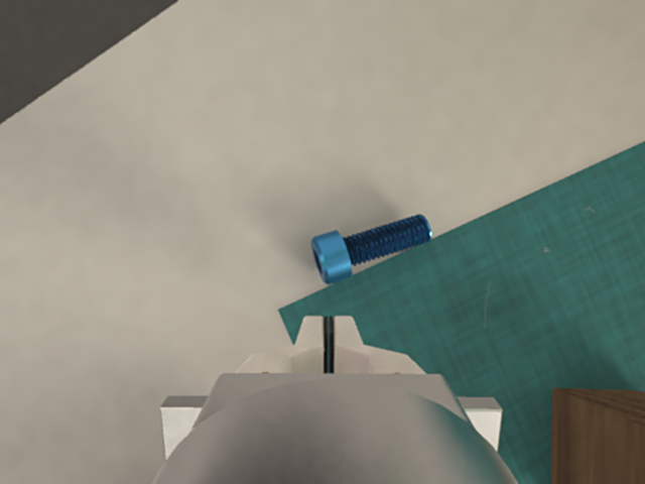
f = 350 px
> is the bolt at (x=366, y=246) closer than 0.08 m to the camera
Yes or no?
No
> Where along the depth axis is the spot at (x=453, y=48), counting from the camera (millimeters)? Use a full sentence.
The depth of the spot at (x=453, y=48) is 207 mm.
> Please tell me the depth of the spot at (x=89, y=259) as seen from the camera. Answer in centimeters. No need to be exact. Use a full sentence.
The distance from the camera to the spot at (x=89, y=259) is 17 cm.
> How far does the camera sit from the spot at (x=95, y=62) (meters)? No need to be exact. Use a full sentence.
From where the picture was taken, the spot at (x=95, y=62) is about 0.18 m away.
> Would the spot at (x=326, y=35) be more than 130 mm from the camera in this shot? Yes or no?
Yes
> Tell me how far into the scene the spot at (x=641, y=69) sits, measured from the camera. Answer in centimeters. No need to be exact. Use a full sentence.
In this image, the depth of the spot at (x=641, y=69) is roughly 23 cm.
